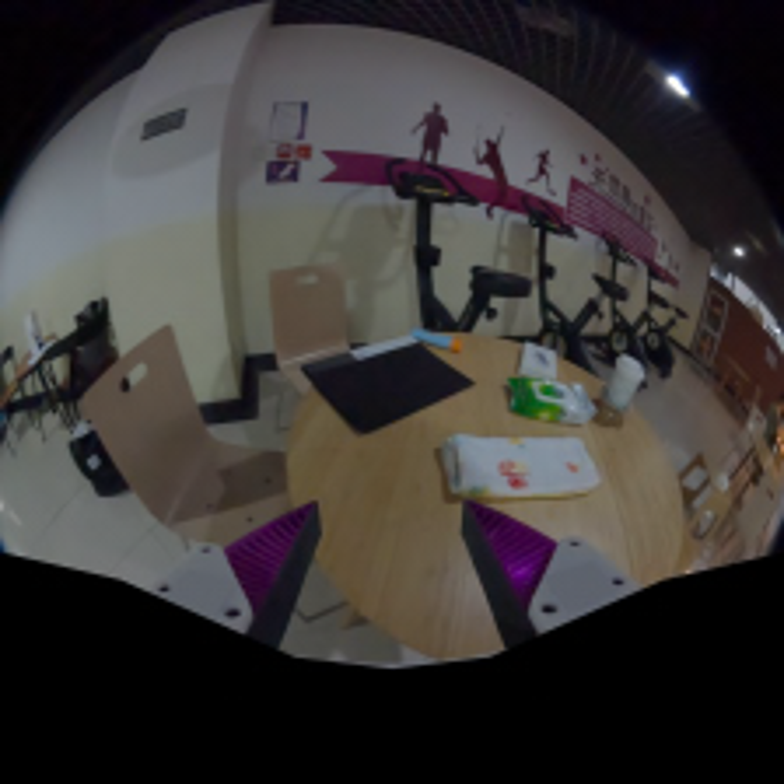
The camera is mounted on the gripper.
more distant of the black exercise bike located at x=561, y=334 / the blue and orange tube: the black exercise bike
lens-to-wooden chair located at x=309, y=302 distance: 133.6 centimetres
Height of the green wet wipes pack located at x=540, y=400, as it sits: 4.3 centimetres
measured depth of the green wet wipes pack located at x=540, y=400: 60.9 centimetres
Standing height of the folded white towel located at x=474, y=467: 3.4 centimetres
